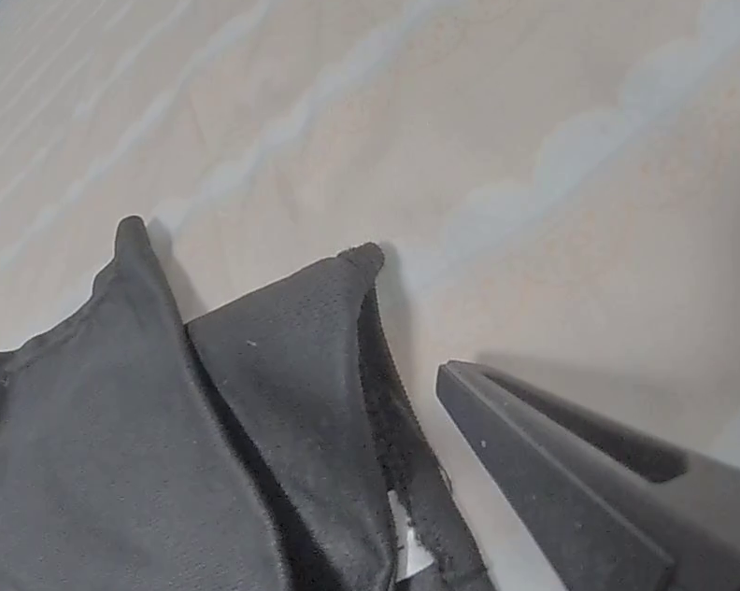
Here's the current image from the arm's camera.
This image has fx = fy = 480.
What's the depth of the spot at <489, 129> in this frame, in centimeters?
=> From the viewpoint of this photo, the spot at <489, 129> is 13.5 cm away.
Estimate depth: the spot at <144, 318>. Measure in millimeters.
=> Along the camera's viewing axis, the spot at <144, 318> is 161 mm out.
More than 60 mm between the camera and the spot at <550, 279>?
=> Yes.
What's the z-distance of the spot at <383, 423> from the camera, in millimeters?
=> The spot at <383, 423> appears at a camera distance of 122 mm.
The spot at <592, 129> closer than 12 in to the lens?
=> Yes.
